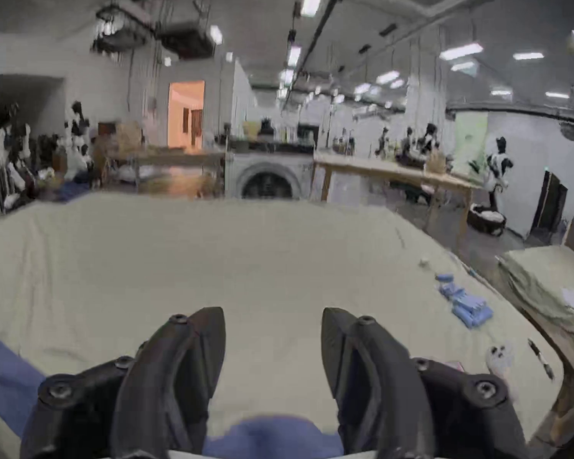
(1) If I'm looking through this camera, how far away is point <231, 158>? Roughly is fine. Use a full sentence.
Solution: The distance from the camera to point <231, 158> comes out to 1.3 meters.
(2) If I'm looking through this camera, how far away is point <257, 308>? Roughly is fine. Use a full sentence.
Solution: The distance from the camera to point <257, 308> comes out to 0.4 meters.
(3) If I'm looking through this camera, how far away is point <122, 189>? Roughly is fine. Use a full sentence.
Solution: The distance from the camera to point <122, 189> comes out to 2.9 meters.
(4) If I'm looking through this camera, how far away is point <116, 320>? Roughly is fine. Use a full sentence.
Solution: The distance from the camera to point <116, 320> comes out to 0.3 meters.
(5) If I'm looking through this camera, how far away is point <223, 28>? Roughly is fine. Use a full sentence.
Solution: The distance from the camera to point <223, 28> comes out to 5.1 meters.
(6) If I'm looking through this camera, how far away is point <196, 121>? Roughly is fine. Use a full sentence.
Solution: The distance from the camera to point <196, 121> comes out to 5.7 meters.
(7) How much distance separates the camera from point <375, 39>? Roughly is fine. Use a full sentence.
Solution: Relative to the camera, point <375, 39> sits at a depth of 5.5 meters.
